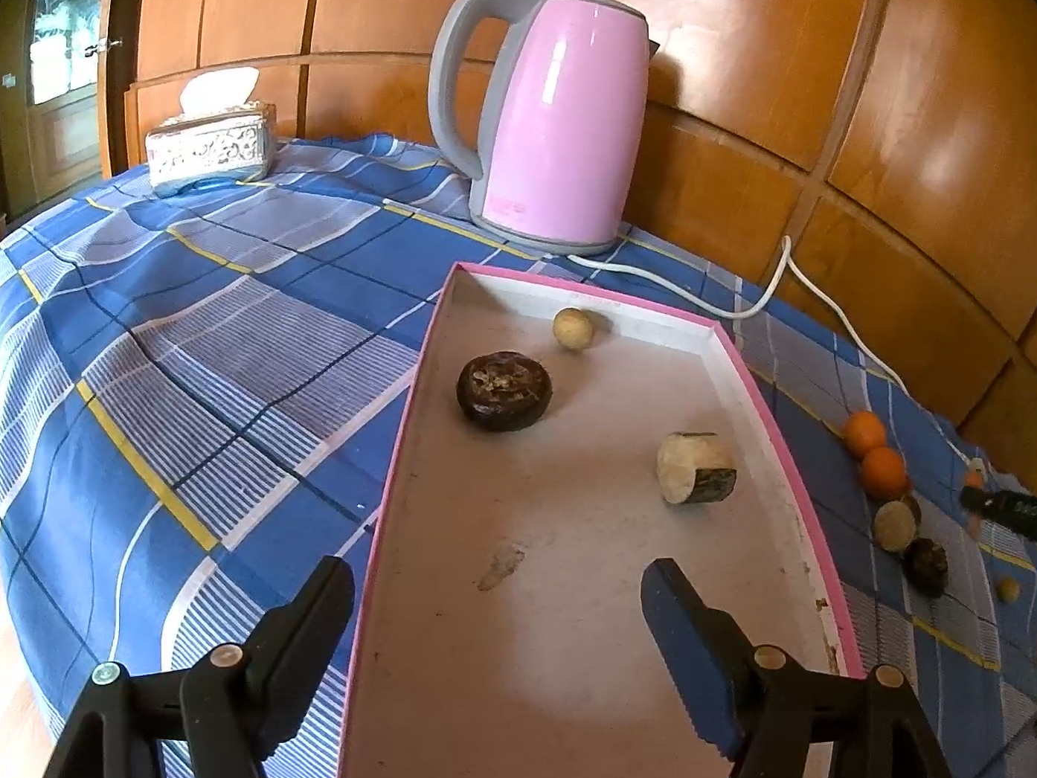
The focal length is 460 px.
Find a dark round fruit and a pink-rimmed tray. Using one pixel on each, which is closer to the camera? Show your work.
Dark round fruit: at (504, 393), depth ≈ 20.5 cm
Pink-rimmed tray: at (402, 457), depth ≈ 17.0 cm
Comparison: 17.0 < 20.5
Closer: pink-rimmed tray
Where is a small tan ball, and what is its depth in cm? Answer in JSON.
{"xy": [573, 329], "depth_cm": 26.2}
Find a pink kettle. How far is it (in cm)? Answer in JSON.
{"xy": [560, 114], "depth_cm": 29.3}
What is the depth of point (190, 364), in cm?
21.5
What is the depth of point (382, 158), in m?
0.542
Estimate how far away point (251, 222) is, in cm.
36.3
